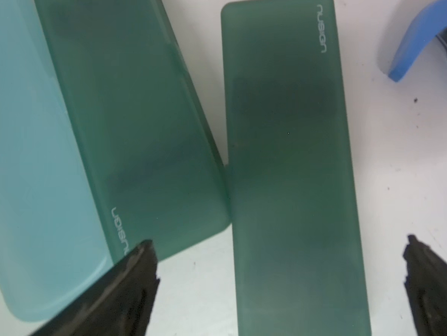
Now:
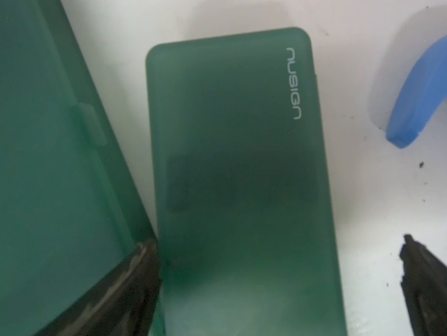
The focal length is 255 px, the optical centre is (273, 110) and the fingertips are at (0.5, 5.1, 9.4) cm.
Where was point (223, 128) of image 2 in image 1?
[272, 59]
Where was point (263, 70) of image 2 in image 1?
[300, 21]
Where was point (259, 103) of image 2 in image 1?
[297, 42]
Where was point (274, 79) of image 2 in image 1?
[307, 27]
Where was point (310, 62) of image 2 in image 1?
[333, 15]
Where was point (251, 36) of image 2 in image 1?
out of view
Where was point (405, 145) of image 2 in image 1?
[399, 78]
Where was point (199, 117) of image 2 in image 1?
[256, 51]
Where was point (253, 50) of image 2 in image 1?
[293, 6]
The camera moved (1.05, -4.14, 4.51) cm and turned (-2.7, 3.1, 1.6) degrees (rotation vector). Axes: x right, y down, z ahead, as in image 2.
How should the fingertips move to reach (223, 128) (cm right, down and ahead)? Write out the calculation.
Match in image 1: (272, 59)
Lens distortion: small
Corrected for the turn = (272, 59) rotated by (2.7, -3.1, -1.6) degrees = (256, 47)
Parallax in y = 47 - 128 = -81 px
Pixels from centre = 47 - 110 = -63 px
Depth = (focal length · move down - pixels from centre · move ahead) / parallax = (255 · (-4.14) - (-63) · 4.51) / (-81) = (-1055.7 - (-284.13)) / (-81) = -771.57 / (-81) = 9.5 cm
Right of the camera = (x - centre x) · depth / focal length = (223 - 273) · 9.5 / 255 = -1.9 cm
Down from the camera = (y - centre y) · depth / focal length = (128 - 110) · 9.5 / 255 = 0.7 cm
Offset = (right, down, depth) - fingertips = (-1.9, 0.7, 9.5) - (0.5, 5.1, 9.4) = (-2.4, -4.4, 0.1) cm
If I closed now, would that point be between the fingertips? no
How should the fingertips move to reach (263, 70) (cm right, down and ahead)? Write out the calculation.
Match in image 1: (300, 21)
Lens distortion: small, but non-square pixels can throw off triangulation
Estimated depth ≈ 10.5 cm
Right of the camera = (x - centre x) · depth / focal length = (263 - 273) · 10.5 / 255 = -0.4 cm
Down from the camera = (y - centre y) · depth / focal length = (70 - 110) · 10.5 / 255 = -1.6 cm
Offset = (right, down, depth) - fingertips = (-0.4, -1.6, 10.5) - (0.5, 5.1, 9.4) = (-0.9, -6.7, 1.1) cm
If I closed now, would that point be between the fingertips? no
